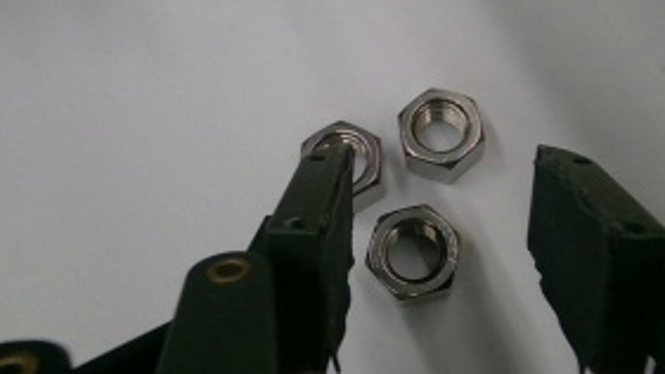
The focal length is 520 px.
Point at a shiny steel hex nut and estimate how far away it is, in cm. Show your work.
Location: (438, 105)
Opposite edges: (442, 91), (442, 181)
Span in the image = 181 - 91 = 90 px
True span ≈ 2.3 cm
Depth = focal length · true span / span in the image = 520 · 2.3 / 90 = 13.3 cm
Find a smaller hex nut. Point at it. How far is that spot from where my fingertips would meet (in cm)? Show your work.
Where the fingertips would meet: pixel (432, 176), depth ≈ 11.2 cm
Smaller hex nut: pixel (412, 223), depth ≈ 12.7 cm
Forward = object depth - fingertip depth = 12.7 - 11.2 = 1.5 cm
Right of the fingertips ≈ -0.4 cm
Down from the fingertips ≈ 1.2 cm
Straight-line distance = √(forward² + right² + down²) = √(1.5² + (-0.4)² + 1.2²) = 2.0 cm
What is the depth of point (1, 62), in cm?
16.6
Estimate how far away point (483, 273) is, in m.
0.129
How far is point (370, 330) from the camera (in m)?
0.126
